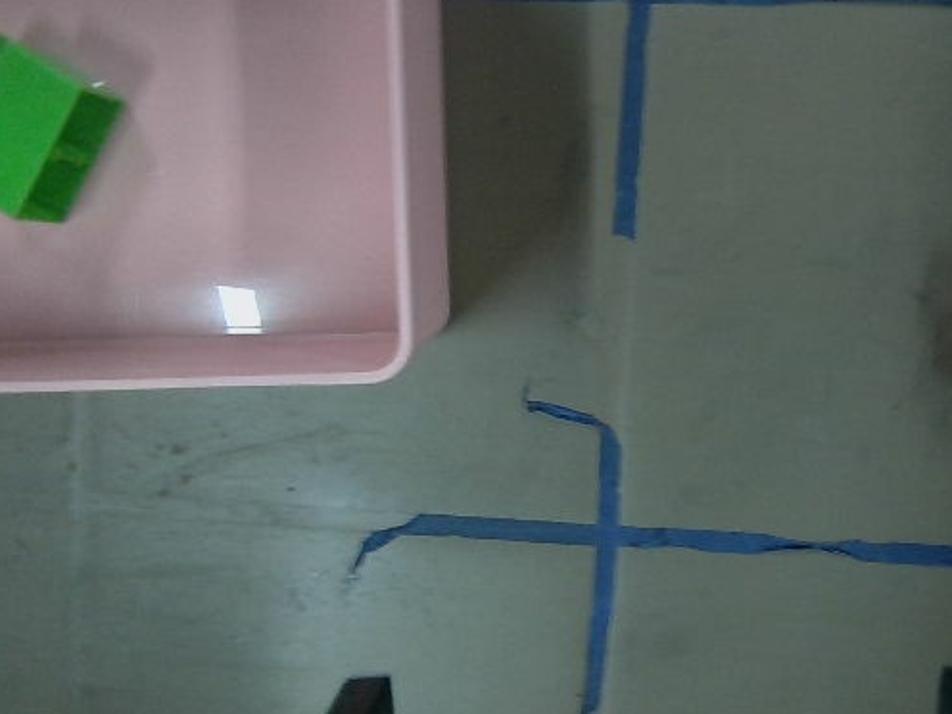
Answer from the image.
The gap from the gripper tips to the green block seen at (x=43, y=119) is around 352 millimetres.
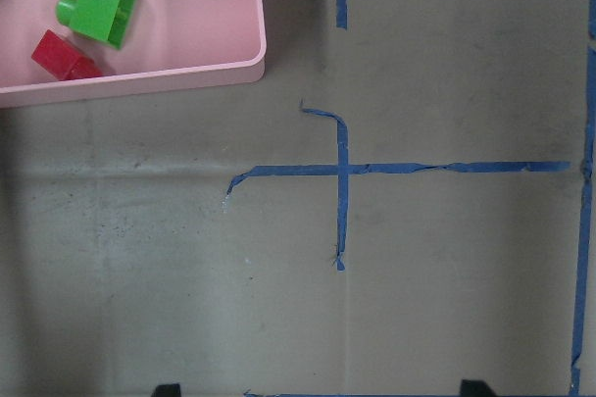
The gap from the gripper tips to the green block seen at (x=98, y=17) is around 395 millimetres.
